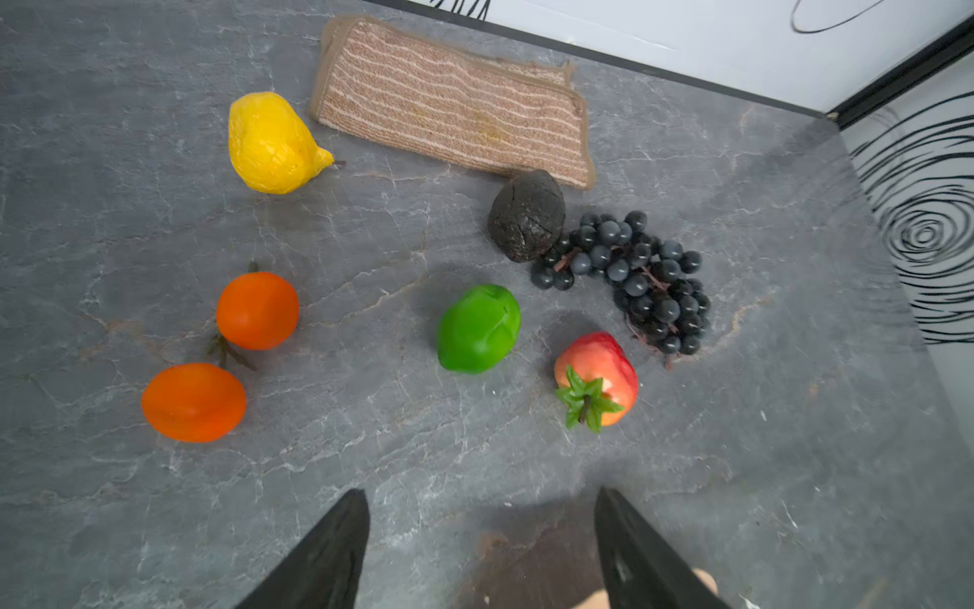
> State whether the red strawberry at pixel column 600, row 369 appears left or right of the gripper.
Right.
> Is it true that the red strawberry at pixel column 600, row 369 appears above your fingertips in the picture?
Yes.
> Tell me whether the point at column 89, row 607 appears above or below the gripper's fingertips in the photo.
Below.
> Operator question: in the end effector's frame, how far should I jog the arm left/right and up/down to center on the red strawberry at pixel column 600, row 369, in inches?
Right 3.2 inches / down 2.0 inches.
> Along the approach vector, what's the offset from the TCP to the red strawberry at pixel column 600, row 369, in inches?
Roughly 5.1 inches.
